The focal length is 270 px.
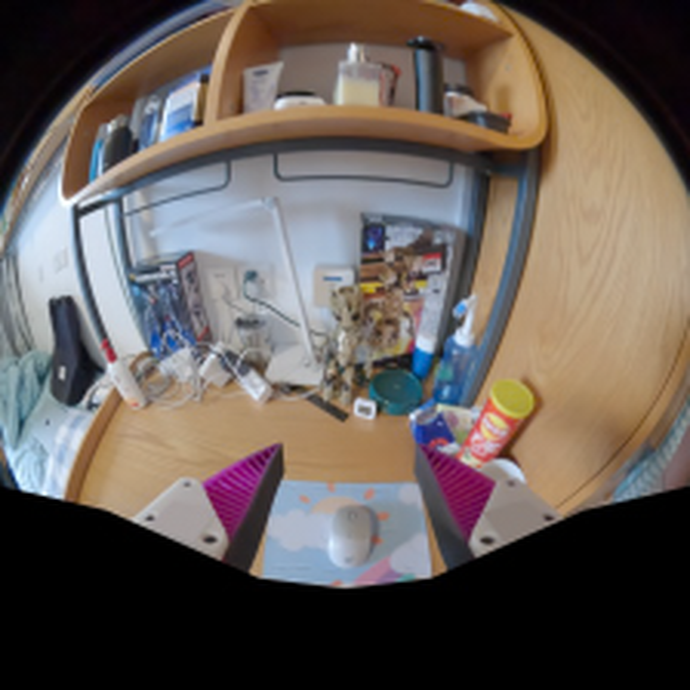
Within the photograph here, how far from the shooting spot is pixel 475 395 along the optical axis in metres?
0.532

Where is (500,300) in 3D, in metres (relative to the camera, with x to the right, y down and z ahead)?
(0.261, -0.074, 0.398)

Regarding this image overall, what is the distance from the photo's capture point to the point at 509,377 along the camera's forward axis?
1.368 ft

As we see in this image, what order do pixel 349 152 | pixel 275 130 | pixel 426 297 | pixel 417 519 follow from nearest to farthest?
pixel 275 130
pixel 417 519
pixel 349 152
pixel 426 297

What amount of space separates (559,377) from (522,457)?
0.513 ft

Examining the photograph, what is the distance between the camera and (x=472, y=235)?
49.1cm

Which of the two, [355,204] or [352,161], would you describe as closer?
[352,161]

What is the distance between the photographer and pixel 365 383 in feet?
2.048

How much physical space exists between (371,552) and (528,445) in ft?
0.994

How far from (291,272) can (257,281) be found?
13.5 centimetres

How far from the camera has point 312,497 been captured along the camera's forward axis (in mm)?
404

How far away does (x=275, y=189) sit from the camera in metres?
0.495

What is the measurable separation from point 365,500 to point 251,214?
2.025 feet

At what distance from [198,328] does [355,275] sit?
16.87 inches

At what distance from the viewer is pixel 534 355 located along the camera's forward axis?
347 millimetres

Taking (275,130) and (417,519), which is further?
(417,519)

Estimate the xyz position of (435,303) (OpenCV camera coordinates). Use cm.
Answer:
(19.9, -9.0, 56.8)

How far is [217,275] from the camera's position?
602 mm

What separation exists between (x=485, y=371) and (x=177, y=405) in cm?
70.1

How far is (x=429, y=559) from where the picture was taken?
0.992 feet

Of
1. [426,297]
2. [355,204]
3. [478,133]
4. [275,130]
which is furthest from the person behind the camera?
[426,297]

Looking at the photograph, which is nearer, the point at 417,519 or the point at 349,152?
the point at 417,519

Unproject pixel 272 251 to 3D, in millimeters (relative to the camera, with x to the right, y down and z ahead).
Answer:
(-167, -213, 576)
